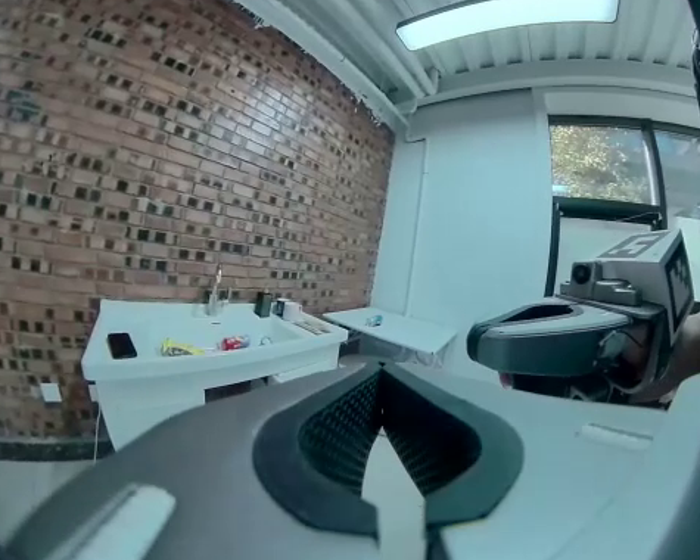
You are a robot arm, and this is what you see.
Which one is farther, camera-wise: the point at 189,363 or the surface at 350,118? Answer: the surface at 350,118
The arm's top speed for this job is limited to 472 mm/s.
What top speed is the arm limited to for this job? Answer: The arm is limited to 472 mm/s.
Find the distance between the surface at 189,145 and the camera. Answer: 0.82 m
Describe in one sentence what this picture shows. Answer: A wide-angle view past a gripper shows a room with a brick wall, a white sink holding a few small items, a white table, a second gripper-like device on the right, and a window.
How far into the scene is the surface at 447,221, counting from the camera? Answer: 1.58 m
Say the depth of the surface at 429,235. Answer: 1.68 m
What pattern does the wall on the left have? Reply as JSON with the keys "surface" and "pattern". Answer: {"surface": "left wall", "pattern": "brick"}
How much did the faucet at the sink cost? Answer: The photo can't tell us what the faucet cost.
